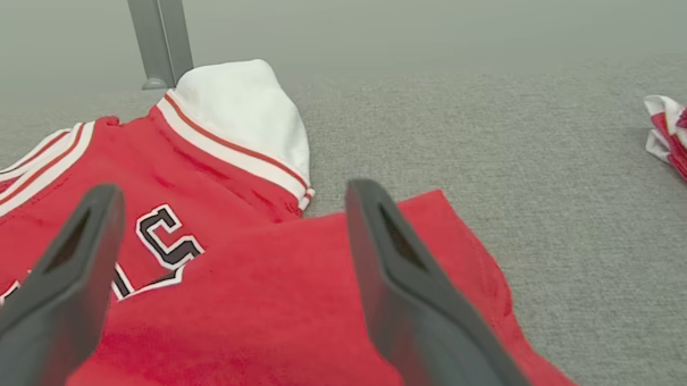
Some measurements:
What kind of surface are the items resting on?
The items are resting on a flat gray surface with a fine, fabric-like texture.

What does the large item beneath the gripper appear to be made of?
Soft woven or knitted fabric

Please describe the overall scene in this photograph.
Two dark gray gripper fingers extend over a red garment with white and red striped trim and black-and-white lettering or numbering. The garment lies loosely spread on a gray textured surface, with white fabric showing near its upper edge. Another red and white item is partly visible at the right edge, and a gray post-like object stands in the background.

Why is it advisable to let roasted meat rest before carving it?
Resting allows the juices to redistribute through the meat, so that less liquid is lost when it is carved.

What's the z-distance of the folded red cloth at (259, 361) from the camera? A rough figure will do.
About 20 cm

